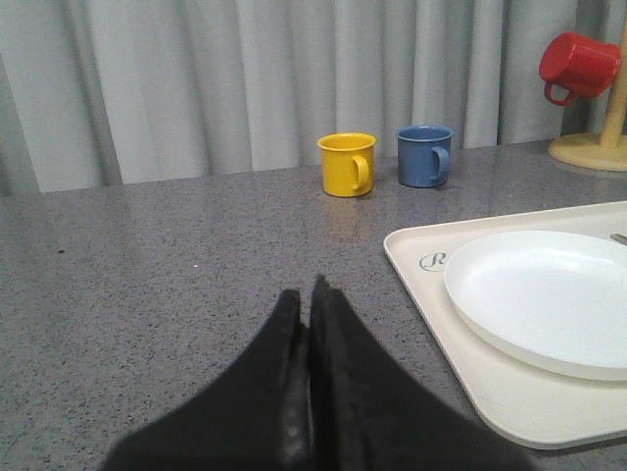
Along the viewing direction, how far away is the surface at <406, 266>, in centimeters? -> 45.8 centimeters
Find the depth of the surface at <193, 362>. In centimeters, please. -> 35.5 centimeters
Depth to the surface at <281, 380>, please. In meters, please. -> 0.076 meters
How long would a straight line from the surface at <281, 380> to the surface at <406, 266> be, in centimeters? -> 39.4 centimeters
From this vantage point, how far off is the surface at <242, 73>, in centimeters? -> 70.2 centimeters
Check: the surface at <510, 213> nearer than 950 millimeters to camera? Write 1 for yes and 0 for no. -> 1
